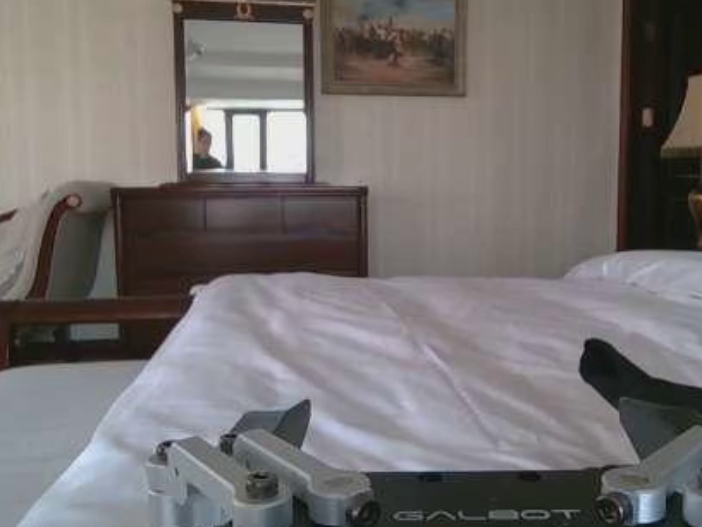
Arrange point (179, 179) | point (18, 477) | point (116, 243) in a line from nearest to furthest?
1. point (18, 477)
2. point (116, 243)
3. point (179, 179)

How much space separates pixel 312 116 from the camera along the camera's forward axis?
12.041 ft

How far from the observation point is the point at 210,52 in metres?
3.604

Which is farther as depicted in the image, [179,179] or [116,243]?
[179,179]

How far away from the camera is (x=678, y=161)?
12.235 feet

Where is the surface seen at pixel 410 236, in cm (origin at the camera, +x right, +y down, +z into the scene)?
(34.8, -15.2, 385.8)

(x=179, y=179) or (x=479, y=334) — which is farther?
(x=179, y=179)

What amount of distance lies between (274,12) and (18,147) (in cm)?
146.4

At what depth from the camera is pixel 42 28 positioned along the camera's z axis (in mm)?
3571

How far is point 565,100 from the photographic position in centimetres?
386.7

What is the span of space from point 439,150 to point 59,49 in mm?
2031

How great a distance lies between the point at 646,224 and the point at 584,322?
9.766ft

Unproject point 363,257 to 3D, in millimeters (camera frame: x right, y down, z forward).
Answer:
(73, -29, 3348)

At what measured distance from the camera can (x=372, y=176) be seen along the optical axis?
380.5 centimetres

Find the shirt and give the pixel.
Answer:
(634, 369)

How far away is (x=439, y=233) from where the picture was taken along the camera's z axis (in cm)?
387.1

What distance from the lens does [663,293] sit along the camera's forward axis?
4.903 feet

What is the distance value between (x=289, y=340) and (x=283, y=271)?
2.238 metres
